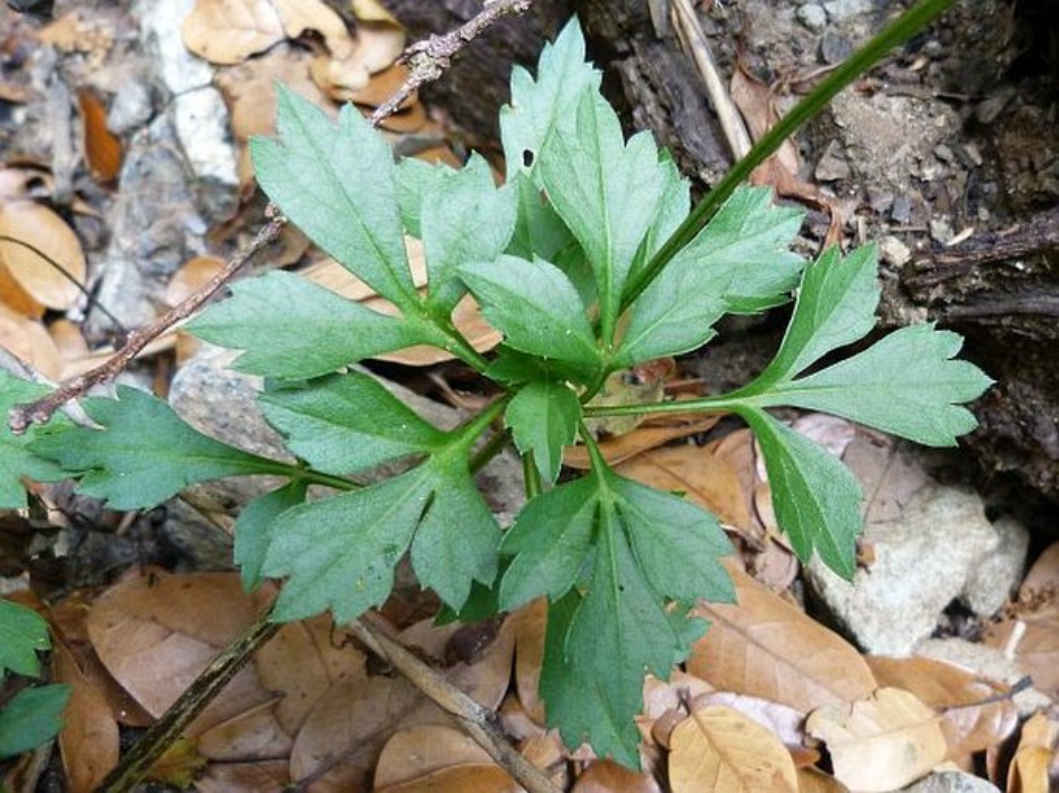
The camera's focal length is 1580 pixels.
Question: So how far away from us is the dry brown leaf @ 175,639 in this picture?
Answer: 41.3cm

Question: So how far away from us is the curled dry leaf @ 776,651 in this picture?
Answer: 42.7cm

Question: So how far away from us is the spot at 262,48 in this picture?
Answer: 51.8cm

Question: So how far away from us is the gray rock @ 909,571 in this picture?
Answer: 45.3cm

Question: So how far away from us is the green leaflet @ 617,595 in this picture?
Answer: 34.7cm

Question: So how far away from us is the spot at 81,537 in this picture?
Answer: 44.2cm

